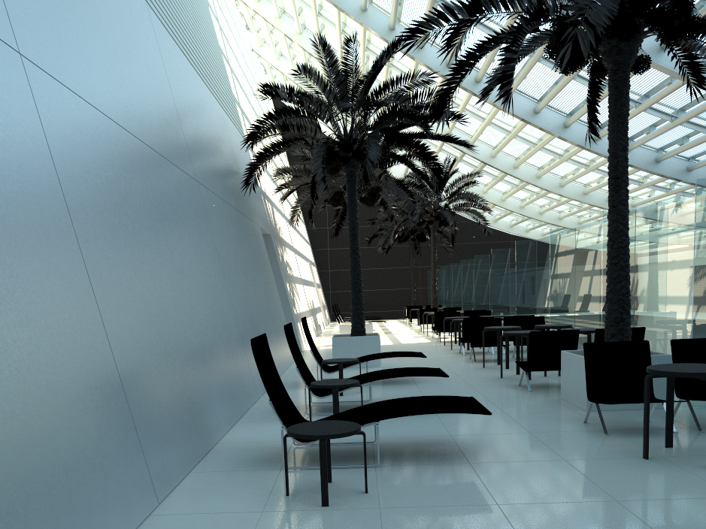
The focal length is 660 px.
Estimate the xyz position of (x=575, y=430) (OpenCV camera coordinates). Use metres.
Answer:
(2.32, 1.71, 6.68)

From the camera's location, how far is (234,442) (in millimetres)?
6667

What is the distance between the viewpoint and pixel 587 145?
20079 millimetres

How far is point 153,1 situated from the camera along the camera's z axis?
1042cm

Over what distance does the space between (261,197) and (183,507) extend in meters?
14.2

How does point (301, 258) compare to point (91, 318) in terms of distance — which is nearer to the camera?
point (91, 318)

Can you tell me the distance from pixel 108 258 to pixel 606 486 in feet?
13.7

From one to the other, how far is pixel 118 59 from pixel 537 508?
20.2 ft

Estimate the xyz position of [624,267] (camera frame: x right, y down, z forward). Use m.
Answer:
(3.34, 0.05, 8.24)

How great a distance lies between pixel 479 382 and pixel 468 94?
517 inches

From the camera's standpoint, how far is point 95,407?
4087mm

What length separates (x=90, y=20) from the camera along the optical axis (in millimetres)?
6751

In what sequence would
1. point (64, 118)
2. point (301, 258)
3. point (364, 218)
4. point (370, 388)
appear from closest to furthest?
point (64, 118) < point (370, 388) < point (301, 258) < point (364, 218)

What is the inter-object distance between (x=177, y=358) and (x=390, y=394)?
4194 millimetres

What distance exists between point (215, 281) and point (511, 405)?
427 cm

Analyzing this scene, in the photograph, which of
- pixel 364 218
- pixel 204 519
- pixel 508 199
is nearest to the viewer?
pixel 204 519

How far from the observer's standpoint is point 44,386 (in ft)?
11.6

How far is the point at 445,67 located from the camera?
795 inches

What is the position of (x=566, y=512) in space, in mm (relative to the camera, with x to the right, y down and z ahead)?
(1421, 1628, 4164)

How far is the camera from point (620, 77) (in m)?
8.40

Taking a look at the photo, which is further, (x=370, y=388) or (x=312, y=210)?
(x=312, y=210)

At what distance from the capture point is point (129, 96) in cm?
736

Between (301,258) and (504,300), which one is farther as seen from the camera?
(301,258)
